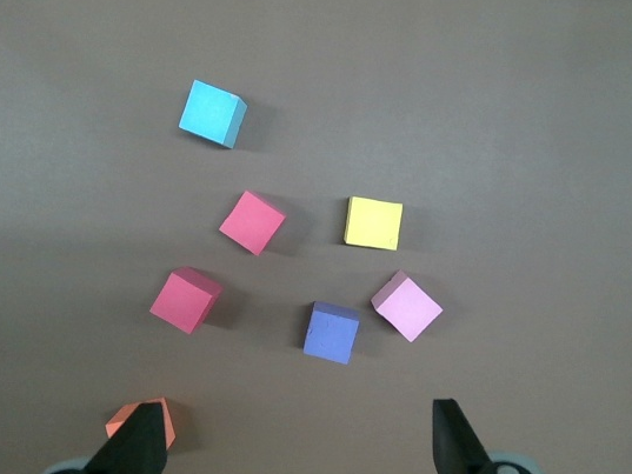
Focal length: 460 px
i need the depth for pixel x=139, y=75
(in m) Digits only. 0.611
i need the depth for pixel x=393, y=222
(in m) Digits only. 0.559
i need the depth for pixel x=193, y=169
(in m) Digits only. 0.620
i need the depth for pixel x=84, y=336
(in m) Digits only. 0.642
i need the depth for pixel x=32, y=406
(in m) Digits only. 0.651
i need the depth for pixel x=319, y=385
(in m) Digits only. 0.641
